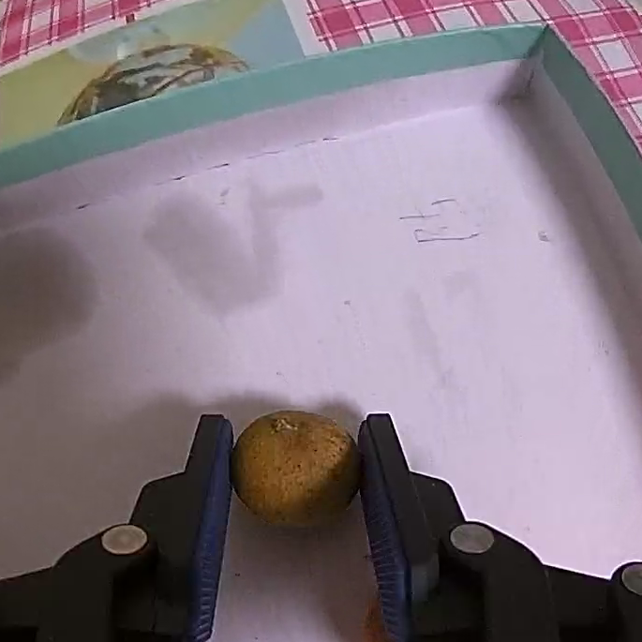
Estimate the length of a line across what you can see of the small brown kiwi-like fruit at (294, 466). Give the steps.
True size ≈ 2.3 cm
Endpoints: (294, 410), (294, 526)
Size in the image = 526 - 410 = 116 px
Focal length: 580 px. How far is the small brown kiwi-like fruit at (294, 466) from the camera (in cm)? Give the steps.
Distance = focal length * true size / size in the image = 580 * 2.3 / 116 = 11.5 cm
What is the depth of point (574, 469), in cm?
12.2
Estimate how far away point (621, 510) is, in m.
0.12
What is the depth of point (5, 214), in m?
0.17
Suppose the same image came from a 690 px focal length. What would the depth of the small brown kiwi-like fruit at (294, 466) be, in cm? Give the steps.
Distance = focal length * true size / size in the image = 690 * 2.3 / 116 = 13.7 cm
